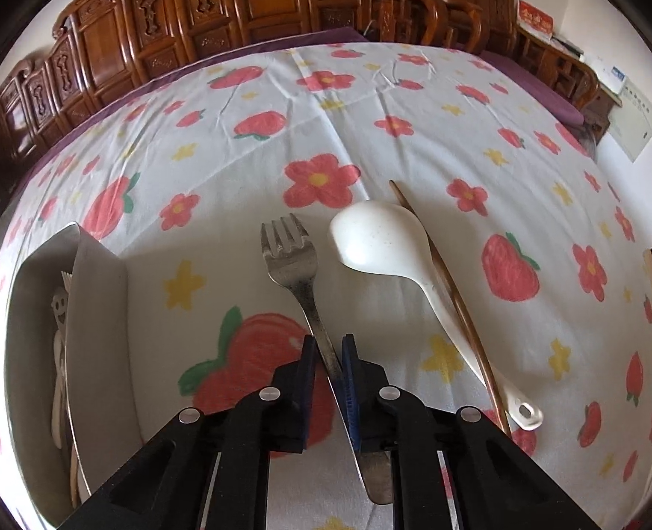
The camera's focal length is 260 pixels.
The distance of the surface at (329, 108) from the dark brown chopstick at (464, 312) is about 21.5 centimeters.
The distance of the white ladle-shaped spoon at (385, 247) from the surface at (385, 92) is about 22.0 centimeters.
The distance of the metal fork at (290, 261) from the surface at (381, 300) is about 5.3 centimeters.
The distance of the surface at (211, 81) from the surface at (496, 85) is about 44.6 centimeters.
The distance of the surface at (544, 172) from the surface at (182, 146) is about 36.8 centimeters.
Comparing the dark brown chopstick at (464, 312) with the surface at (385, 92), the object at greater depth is the surface at (385, 92).
